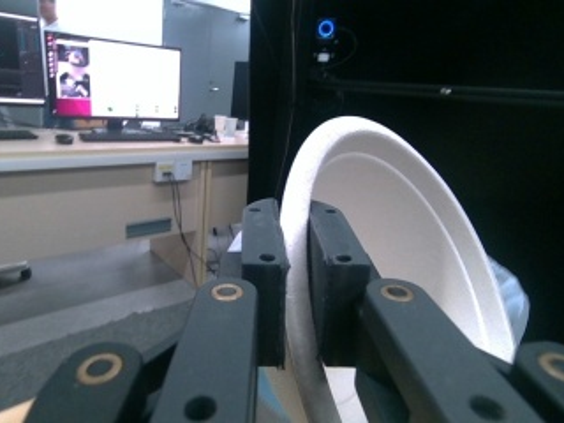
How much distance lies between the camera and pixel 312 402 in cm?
8.3

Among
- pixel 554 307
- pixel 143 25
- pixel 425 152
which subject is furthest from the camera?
pixel 143 25

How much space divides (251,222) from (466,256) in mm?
164

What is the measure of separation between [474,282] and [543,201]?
1.01 metres

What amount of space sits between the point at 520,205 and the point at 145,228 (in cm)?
135.3

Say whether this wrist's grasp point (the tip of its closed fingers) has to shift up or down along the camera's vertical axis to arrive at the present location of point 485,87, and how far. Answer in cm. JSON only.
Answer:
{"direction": "up", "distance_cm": 35.3}

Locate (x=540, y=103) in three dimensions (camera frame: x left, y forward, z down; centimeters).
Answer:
(-64.8, 101.7, -27.4)

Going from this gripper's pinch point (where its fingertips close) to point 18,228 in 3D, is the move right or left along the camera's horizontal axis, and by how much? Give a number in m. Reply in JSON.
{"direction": "left", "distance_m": 0.944}

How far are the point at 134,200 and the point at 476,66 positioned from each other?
129.1cm

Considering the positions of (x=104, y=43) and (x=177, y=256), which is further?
(x=177, y=256)

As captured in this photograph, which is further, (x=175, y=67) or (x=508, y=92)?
(x=175, y=67)

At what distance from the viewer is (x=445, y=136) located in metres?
1.21

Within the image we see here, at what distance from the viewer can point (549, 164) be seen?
102.9 centimetres

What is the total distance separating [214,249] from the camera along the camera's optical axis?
7.521 ft

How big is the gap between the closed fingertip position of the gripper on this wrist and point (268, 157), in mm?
1482

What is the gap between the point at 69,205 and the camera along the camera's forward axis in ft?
4.54

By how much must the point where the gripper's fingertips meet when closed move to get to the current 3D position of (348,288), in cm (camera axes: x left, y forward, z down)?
(-1.3, -3.4, 0.8)

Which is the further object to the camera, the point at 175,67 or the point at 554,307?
the point at 175,67

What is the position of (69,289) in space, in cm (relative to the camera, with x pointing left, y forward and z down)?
(101.0, 173.1, 37.3)

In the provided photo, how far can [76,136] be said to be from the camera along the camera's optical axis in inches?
61.25

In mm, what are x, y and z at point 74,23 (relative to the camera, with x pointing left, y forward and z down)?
(1993, 3500, -1806)

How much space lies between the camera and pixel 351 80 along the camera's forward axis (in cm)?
144.2

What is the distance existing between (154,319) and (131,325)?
0.10 meters

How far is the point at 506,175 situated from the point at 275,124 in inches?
32.22

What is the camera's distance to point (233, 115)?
227.4 cm

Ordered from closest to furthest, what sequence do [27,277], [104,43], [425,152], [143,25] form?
[425,152] < [104,43] < [27,277] < [143,25]

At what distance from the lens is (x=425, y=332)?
64mm
